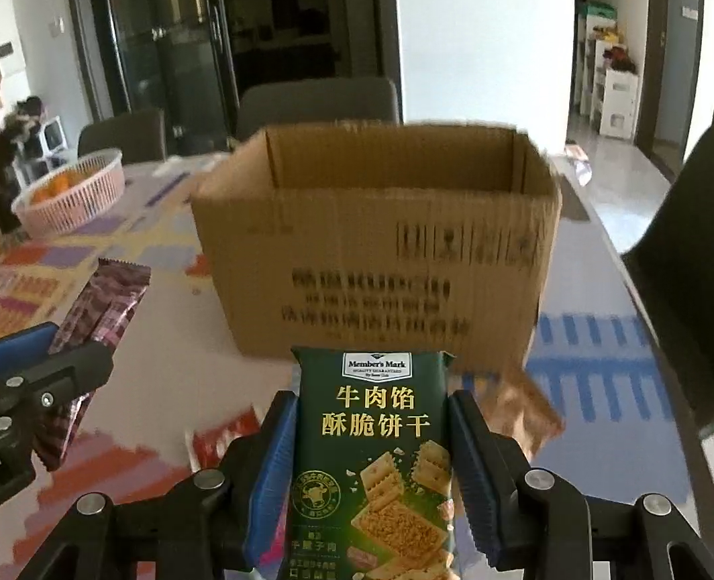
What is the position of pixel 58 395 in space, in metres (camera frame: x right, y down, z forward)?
(-0.099, 0.034, 0.107)

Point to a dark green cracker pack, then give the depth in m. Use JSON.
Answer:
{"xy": [373, 483], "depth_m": 0.101}

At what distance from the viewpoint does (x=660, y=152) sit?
2.547m

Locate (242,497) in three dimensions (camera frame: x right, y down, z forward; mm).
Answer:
(-23, 41, 73)

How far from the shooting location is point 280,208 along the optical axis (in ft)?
0.776

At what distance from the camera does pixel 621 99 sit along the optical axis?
2.628 meters

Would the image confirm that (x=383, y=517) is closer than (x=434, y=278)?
Yes

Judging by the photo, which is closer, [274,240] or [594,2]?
[274,240]

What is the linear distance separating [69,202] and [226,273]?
1.720ft

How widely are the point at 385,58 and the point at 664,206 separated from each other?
102.5cm

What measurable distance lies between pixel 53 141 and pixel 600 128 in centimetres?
393.8

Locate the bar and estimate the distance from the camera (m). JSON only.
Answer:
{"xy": [99, 322], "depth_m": 0.145}

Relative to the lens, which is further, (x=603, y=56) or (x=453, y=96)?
(x=603, y=56)

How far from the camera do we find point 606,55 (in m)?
2.670

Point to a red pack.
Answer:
(223, 440)

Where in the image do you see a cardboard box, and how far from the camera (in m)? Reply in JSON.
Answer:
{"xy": [386, 242], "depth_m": 0.237}

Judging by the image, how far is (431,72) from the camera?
4.138 feet

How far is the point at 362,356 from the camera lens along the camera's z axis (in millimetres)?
121

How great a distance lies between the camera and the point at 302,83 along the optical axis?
81.8 centimetres

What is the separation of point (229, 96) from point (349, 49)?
1.798 ft

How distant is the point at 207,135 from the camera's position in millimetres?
1766
